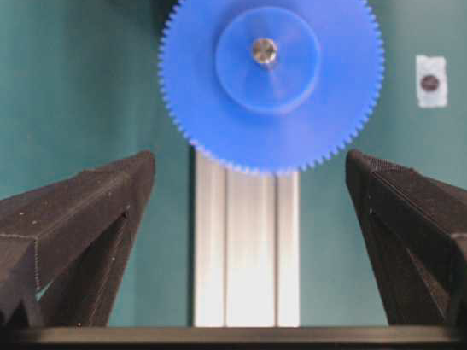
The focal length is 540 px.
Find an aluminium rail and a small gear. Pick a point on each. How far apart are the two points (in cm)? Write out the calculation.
Aluminium rail: pixel (246, 257), depth ~ 33.2 cm
Small gear: pixel (271, 64), depth ~ 27.7 cm
Gap across the image ~ 11.1 cm
Depth gap = 33.2 - 27.7 = 5.5 cm
Distance = sqrt(gap across the image**2 + depth gap**2) = sqrt(11.1**2 + 5.5**2) = 12.4 cm
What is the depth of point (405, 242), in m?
0.118
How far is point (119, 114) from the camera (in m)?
0.358
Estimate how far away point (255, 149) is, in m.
0.297
